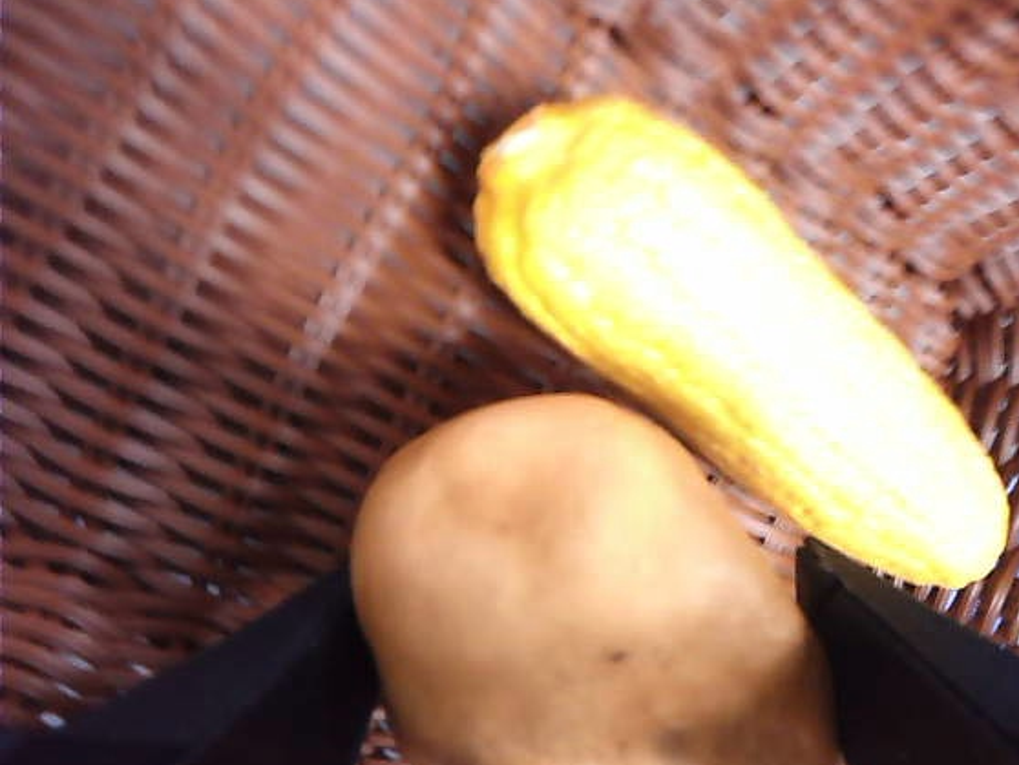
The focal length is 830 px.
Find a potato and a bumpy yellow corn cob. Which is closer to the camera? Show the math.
Potato: at (603, 667), depth ≈ 9.8 cm
Bumpy yellow corn cob: at (634, 243), depth ≈ 12.8 cm
Compare the depths: 9.8 < 12.8
Closer to the camera: potato
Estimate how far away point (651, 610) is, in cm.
9.9
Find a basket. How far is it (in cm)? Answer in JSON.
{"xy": [249, 296], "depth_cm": 15.1}
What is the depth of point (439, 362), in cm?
17.2
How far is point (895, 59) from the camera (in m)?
0.163
